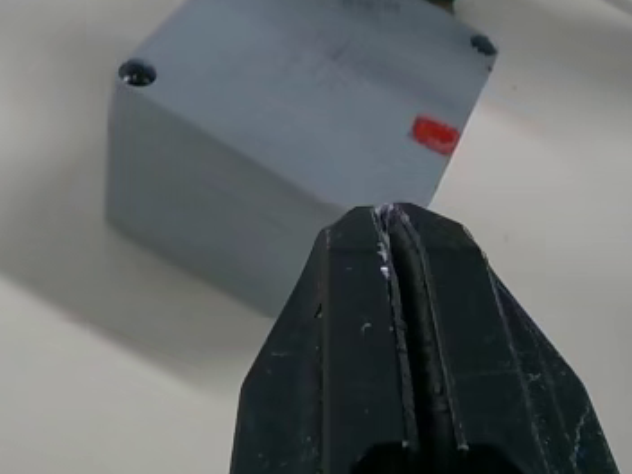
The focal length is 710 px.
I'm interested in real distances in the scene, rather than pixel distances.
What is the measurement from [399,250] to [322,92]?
8.3 centimetres

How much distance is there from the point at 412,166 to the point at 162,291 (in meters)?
0.066

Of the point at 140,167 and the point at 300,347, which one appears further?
the point at 140,167

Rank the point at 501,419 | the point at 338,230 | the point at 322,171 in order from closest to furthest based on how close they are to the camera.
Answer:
the point at 501,419, the point at 338,230, the point at 322,171

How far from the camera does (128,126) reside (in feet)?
0.487

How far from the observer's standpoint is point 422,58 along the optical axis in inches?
6.76

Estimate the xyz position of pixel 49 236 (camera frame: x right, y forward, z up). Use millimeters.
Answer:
(-63, 169, 0)

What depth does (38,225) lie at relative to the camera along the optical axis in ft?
0.556

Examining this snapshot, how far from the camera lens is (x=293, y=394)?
65mm

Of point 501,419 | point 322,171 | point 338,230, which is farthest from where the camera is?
point 322,171

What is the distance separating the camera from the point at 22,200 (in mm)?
172

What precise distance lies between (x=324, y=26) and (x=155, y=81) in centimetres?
4.6

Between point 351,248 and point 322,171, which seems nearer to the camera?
point 351,248

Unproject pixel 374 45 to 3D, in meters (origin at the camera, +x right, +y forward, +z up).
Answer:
(0.014, 0.169, 0.047)

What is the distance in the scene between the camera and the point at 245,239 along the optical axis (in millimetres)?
160

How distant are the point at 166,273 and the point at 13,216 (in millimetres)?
39

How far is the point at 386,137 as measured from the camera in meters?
0.155

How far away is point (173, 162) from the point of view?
15.1 cm

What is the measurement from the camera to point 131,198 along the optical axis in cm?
16.7

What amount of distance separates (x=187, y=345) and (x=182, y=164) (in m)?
0.043

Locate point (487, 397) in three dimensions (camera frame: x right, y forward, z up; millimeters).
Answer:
(15, 62, -14)

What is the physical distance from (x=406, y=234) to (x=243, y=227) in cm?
8.1

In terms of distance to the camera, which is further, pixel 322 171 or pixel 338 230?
pixel 322 171
